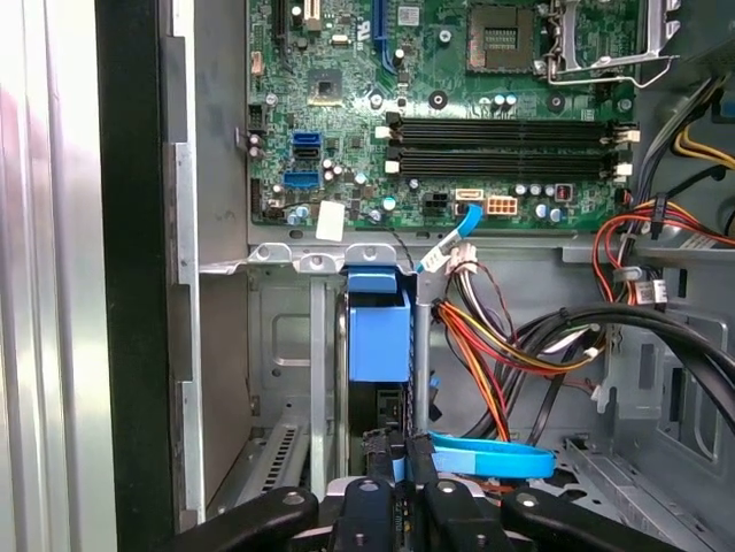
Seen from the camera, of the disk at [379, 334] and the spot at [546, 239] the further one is the spot at [546, 239].
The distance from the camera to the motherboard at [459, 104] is 11 in.
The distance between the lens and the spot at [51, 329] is 13 in.
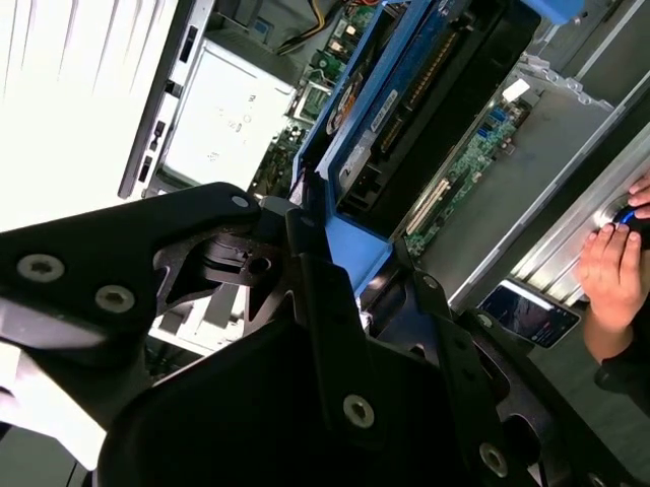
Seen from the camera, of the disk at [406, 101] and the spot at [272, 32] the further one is the spot at [272, 32].
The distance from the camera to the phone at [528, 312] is 24 in.
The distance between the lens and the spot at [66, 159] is 14 in.
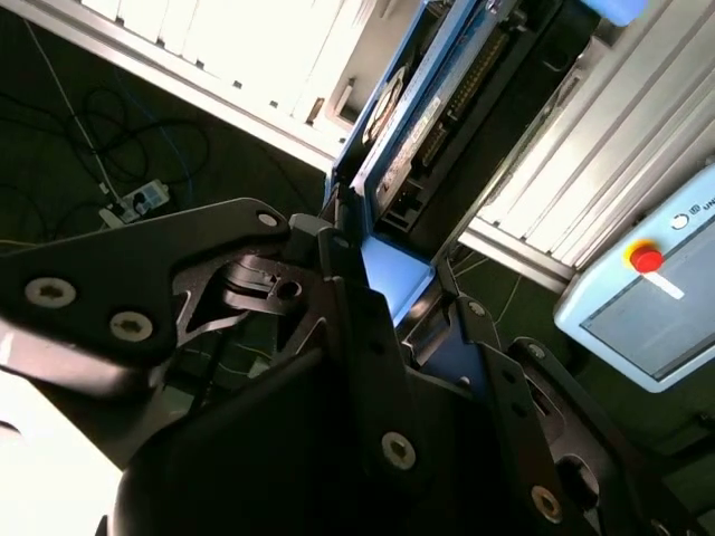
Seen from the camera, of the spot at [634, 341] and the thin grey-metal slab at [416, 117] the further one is the spot at [634, 341].
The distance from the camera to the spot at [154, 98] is 50 in.
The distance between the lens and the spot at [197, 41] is 17 in.
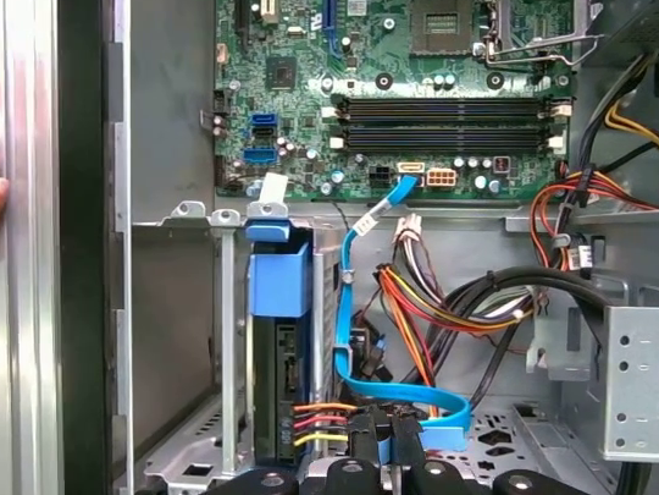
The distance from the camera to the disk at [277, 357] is 8 in.
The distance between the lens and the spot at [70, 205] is 8 in.
